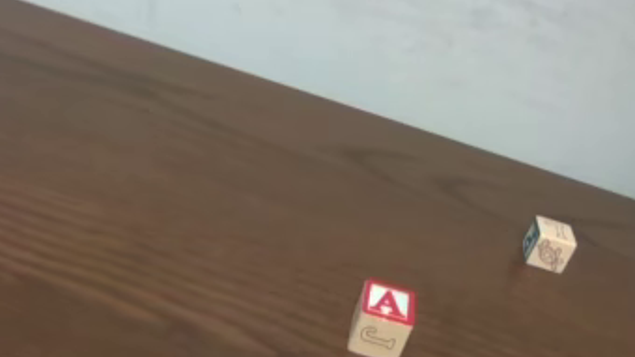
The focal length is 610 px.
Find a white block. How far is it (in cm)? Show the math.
Location: (548, 245)
Edge pixels: (524, 236), (572, 252)
Apparent span = sqrt((572 - 524)^2 + (252 - 236)^2) = 51 px
Physical span ≈ 3.8 cm
Distance = focal length * physical span / apparent span = 610 * 3.8 / 51 = 45.5 cm
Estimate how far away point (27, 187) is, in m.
0.366
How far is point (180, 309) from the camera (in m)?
0.325
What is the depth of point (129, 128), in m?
0.456
